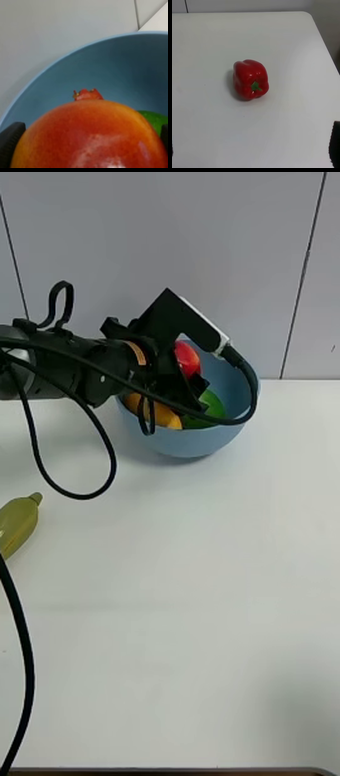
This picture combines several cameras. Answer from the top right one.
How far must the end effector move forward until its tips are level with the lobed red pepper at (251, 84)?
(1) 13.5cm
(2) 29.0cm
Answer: (2) 29.0cm
